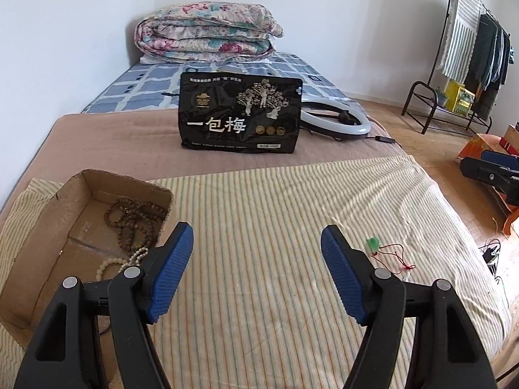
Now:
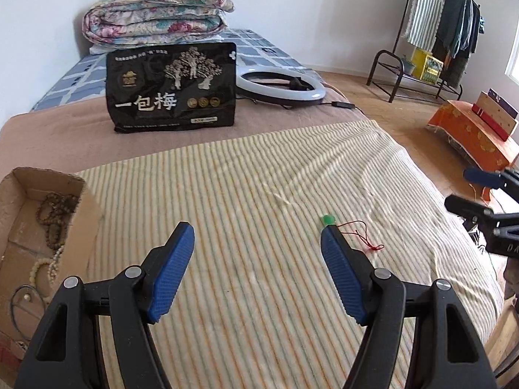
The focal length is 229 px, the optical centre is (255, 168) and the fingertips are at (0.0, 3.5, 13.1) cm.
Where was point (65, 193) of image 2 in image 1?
[142, 200]
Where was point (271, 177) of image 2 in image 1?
[328, 203]
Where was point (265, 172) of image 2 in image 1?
[324, 198]
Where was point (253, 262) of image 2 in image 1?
[315, 273]
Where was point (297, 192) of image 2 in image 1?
[349, 217]
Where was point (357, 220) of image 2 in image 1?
[396, 243]
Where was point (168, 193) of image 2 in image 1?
[241, 210]
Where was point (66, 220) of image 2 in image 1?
[143, 225]
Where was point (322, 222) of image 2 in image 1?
[369, 243]
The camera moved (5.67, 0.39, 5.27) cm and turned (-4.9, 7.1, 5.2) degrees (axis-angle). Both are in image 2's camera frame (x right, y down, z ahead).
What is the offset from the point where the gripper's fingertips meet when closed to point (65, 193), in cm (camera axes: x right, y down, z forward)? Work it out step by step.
Match in image 1: (142, 200)
Lens distortion: too large to triangulate
Estimated depth ≈ 21.7 cm
Right of the camera ≈ -24.2 cm
Down from the camera ≈ 3.2 cm
Offset = (right, down, depth) - fingertips = (-24.2, 3.2, 21.7) - (0.0, 3.5, 13.1) = (-24.2, -0.3, 8.6) cm
Between the fingers? no
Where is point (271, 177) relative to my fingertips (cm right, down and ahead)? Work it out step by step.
Match in image 1: (328, 203)
Lens distortion: too large to triangulate
Estimated depth ≈ 33.2 cm
Right of the camera = (x - centre x) * depth / focal length = (271 - 255) * 33.2 / 229 = 2.3 cm
Down from the camera = (y - centre y) * depth / focal length = (177 - 168) * 33.2 / 229 = 1.3 cm
Offset = (right, down, depth) - fingertips = (2.3, 1.3, 33.2) - (0.0, 3.5, 13.1) = (2.3, -2.2, 20.1) cm
Between the fingers? no
